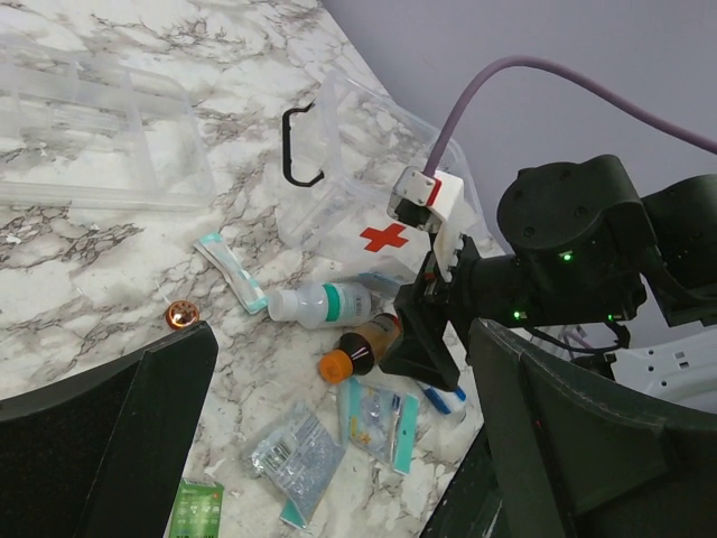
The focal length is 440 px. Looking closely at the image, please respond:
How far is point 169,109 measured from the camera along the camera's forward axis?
1.516 feet

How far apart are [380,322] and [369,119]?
39.5 cm

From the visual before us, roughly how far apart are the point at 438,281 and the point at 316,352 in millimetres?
170

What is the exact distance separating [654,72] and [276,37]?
1.810 feet

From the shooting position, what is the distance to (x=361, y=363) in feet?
1.372

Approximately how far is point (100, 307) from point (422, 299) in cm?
24.3

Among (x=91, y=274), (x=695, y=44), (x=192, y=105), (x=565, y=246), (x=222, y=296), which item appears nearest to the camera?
(x=565, y=246)

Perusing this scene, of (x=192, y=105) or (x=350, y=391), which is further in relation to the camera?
(x=192, y=105)

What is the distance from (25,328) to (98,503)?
0.279 metres

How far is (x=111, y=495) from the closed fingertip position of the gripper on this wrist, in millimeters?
80

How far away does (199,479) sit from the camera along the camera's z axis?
0.319 metres

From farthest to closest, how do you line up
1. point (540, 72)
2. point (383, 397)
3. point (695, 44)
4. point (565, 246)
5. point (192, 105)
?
point (540, 72)
point (695, 44)
point (192, 105)
point (383, 397)
point (565, 246)

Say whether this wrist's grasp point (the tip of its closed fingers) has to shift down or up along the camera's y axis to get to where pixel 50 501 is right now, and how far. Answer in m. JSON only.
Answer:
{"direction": "down", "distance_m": 0.018}

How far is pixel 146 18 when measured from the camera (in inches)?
19.93

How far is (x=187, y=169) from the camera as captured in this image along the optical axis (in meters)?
0.436

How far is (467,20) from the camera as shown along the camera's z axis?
0.725m

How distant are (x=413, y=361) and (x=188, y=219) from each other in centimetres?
24.8

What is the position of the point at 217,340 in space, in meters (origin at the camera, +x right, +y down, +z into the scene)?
(-0.125, 0.056, 0.378)

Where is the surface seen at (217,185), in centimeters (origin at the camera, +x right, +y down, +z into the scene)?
(-15.2, -9.4, 46.0)

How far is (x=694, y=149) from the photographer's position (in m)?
0.624

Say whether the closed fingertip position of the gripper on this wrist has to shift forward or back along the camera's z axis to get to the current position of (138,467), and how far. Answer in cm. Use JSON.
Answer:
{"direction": "back", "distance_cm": 5.1}

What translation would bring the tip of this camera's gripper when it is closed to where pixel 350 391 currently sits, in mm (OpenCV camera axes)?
(-5, 93, 270)

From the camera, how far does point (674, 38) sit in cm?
59.2

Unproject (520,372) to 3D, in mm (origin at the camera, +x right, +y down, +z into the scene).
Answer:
(38, 23, 105)

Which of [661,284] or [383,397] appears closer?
[661,284]

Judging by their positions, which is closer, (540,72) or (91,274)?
(91,274)

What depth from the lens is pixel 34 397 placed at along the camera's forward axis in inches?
3.27
